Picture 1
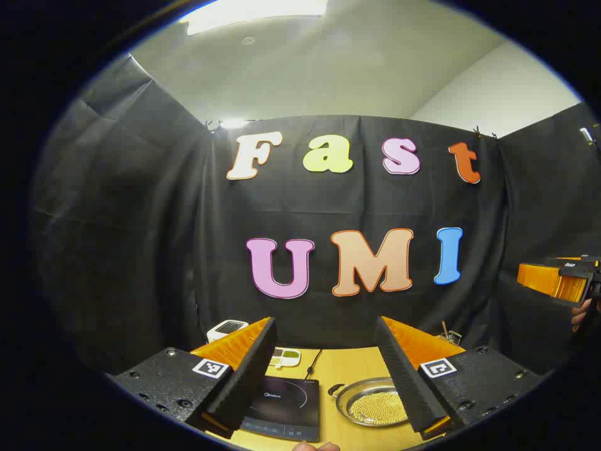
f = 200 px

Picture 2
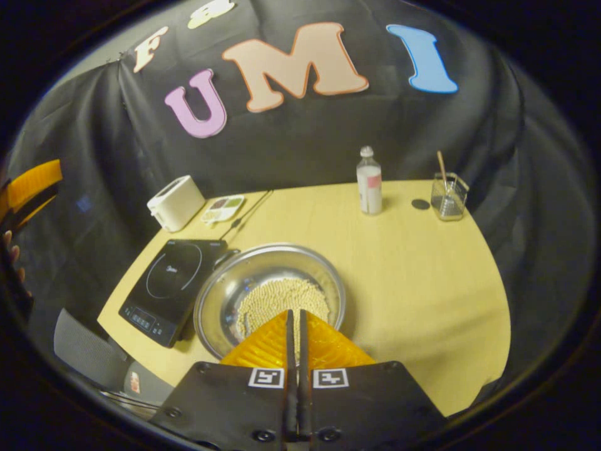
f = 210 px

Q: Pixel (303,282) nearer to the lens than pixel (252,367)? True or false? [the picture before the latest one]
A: False
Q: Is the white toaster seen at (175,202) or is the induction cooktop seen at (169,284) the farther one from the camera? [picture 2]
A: The white toaster
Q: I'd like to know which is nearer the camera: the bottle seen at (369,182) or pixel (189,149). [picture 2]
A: The bottle seen at (369,182)
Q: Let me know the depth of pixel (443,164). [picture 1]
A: 741 mm
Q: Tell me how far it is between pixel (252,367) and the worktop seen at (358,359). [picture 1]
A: 791 mm
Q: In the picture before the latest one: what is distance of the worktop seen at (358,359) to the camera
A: 615 mm
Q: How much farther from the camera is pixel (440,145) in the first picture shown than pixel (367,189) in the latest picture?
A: 289 mm
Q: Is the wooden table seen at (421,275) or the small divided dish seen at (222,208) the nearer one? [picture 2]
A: The wooden table
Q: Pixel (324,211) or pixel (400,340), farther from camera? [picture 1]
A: Pixel (324,211)
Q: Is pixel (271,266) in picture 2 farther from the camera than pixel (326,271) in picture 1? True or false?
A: False
